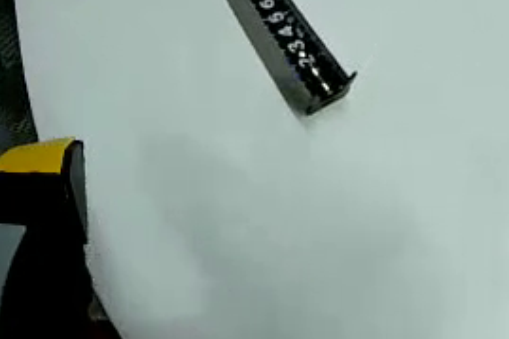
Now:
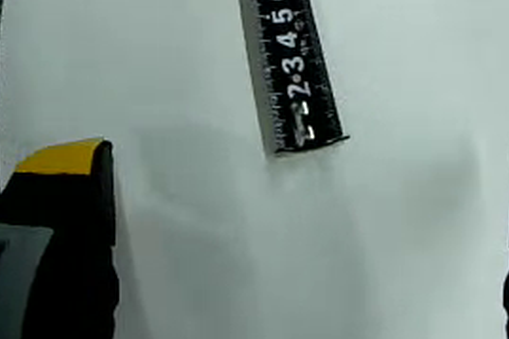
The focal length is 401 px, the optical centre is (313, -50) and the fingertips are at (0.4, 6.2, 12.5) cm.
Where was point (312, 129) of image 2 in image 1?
[326, 84]
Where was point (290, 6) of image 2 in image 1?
[279, 9]
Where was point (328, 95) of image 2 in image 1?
[329, 57]
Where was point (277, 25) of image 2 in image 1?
[275, 23]
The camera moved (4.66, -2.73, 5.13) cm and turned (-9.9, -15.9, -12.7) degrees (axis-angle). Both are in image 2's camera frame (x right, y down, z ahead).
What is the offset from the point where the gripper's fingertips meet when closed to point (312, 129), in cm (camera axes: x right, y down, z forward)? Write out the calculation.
Same point in image 1: (326, 84)
Lens distortion: noticeable, but triangulation still works here
Without the rotation = (326, 84) rotated by (9.9, 15.9, 12.7) degrees = (415, 26)
Parallax in x = 415 - 312 = 103 px
Pixels from centre = 415 - 313 = 102 px
Depth = (focal length × move right - pixels from centre × move ahead) / parallax = (401 × 4.66 - 102 × 5.13) / 103 = (1868.66 - 523.26) / 103 = 1345.4 / 103 = 13.1 cm
Right of the camera ≈ 0.0 cm
Down from the camera ≈ 6.3 cm
From the fingertips = (right, down, depth) - fingertips = (0.0, 6.3, 13.1) - (0.4, 6.2, 12.5) = (-0.4, 0.1, 0.6) cm
If I closed now, would that point be between the fingertips? maybe
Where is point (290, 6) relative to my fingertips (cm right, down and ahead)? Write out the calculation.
Same point in image 1: (279, 9)
Lens distortion: small
Without the rotation = (279, 9) rotated by (9.9, 15.9, 12.7) degrees = (386, -57)
Parallax in x = 386 - 290 = 96 px
Pixels from centre = 386 - 313 = 73 px
Depth = (focal length × move right - pixels from centre × move ahead) / parallax = (401 × 4.66 - 73 × 5.13) / 96 = (1868.66 - 374.49) / 96 = 1494.17 / 96 = 15.6 cm
Right of the camera = (x - centre x) × depth / focal length = (290 - 313) × 15.6 / 401 = -0.9 cm
Down from the camera = (y - centre y) × depth / focal length = (6 - (-50)) × 15.6 / 401 = 2.2 cm
From the fingertips = (right, down, depth) - fingertips = (-0.9, 2.2, 15.6) - (0.4, 6.2, 12.5) = (-1.3, -4.0, 3.1) cm
If I closed now, would that point be between the fingertips? no
